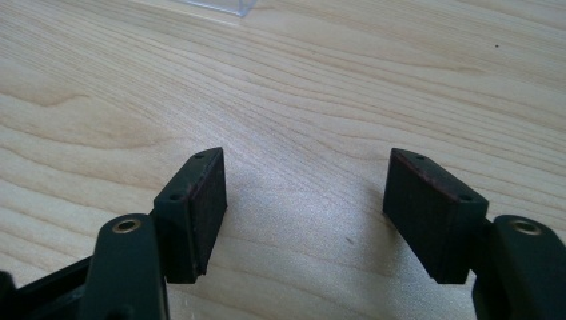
If I'm looking through this camera, how far away is the point at (559, 190)?
Options: 6 centimetres | 12 centimetres
=> 12 centimetres
Need depth of the point at (302, 71) from the camera.
Options: 7 centimetres | 3 centimetres | 15 centimetres
=> 15 centimetres
What depth would a depth sensor at the camera report for the point at (531, 79)?
Options: 9 centimetres | 3 centimetres | 5 centimetres | 15 centimetres
=> 15 centimetres
I need the depth offset of the point at (270, 99) relative to the point at (367, 240), please.
Options: 2 centimetres | 3 centimetres
=> 3 centimetres
What's the distance from my viewpoint to the point at (378, 30)?
Options: 16 centimetres | 35 centimetres
=> 16 centimetres
In this picture, how far from the camera is the point at (462, 31)?
Options: 35 centimetres | 16 centimetres | 7 centimetres
=> 16 centimetres
